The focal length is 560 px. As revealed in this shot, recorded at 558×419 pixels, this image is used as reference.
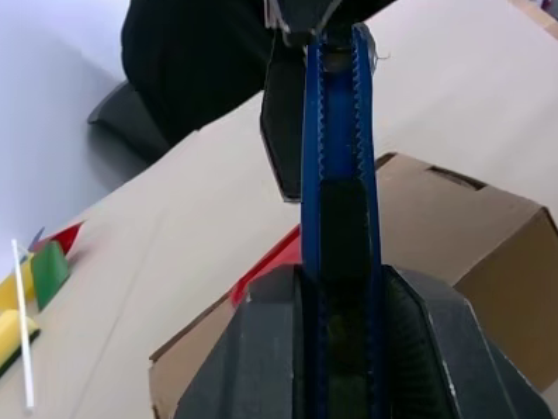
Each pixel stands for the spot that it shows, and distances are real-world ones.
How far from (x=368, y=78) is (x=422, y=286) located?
2.17 inches

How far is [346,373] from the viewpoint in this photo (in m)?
0.083

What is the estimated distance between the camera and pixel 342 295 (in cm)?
9.0

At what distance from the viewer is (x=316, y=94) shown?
0.389ft

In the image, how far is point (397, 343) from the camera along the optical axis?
0.080 metres

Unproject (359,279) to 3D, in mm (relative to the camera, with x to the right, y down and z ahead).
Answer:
(13, 12, 91)

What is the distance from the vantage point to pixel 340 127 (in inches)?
4.48

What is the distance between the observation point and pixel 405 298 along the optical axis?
8.0cm

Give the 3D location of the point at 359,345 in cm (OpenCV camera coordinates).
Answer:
(1.3, 2.1, 8.5)

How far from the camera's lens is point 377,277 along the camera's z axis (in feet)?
0.300

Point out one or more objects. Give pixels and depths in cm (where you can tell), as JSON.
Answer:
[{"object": "person", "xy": [196, 24]}, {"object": "cutter", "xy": [335, 191], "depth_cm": 10.2}, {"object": "box", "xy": [489, 263], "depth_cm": 17.7}]

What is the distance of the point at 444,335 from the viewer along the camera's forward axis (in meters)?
0.068
